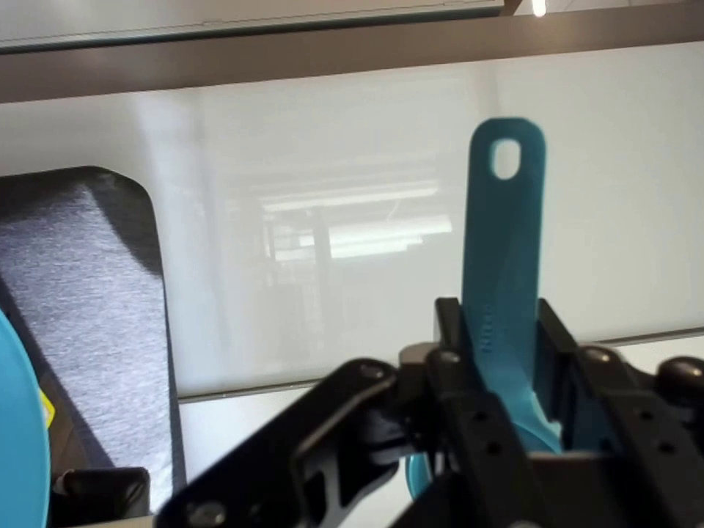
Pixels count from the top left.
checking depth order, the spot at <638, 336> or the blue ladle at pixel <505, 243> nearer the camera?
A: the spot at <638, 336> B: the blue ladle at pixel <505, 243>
B
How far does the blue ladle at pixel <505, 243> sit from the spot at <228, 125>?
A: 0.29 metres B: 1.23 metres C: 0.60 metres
B
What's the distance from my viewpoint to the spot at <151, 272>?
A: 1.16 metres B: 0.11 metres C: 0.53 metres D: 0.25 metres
A
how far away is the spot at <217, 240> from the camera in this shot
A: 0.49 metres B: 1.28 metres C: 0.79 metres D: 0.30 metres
B
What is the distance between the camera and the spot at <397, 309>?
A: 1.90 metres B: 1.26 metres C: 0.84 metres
B
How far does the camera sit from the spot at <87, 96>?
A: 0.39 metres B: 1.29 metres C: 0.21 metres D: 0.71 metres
B
